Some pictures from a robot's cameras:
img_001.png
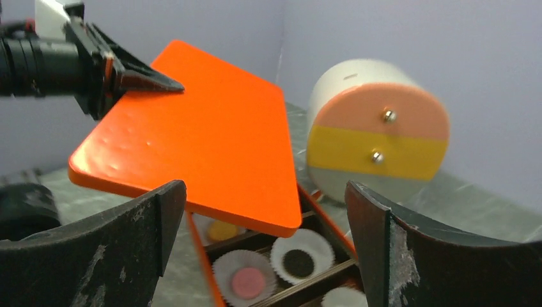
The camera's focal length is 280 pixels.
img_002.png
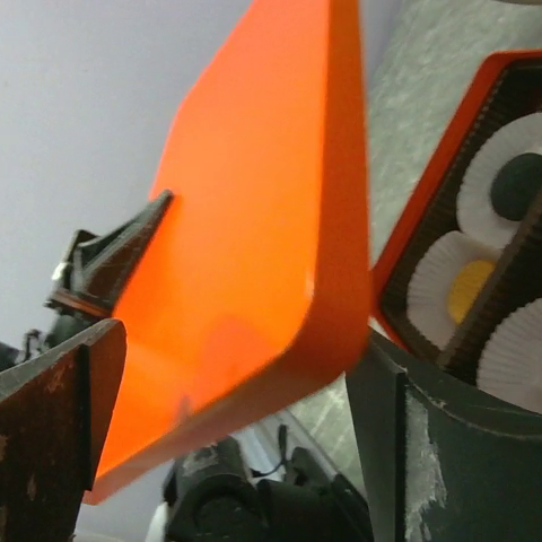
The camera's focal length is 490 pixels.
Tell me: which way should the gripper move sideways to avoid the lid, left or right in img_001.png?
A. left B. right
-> B.
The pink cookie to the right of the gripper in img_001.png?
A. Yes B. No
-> B.
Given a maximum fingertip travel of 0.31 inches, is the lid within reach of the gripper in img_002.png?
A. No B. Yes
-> A.
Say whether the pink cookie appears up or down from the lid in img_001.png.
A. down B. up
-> A.
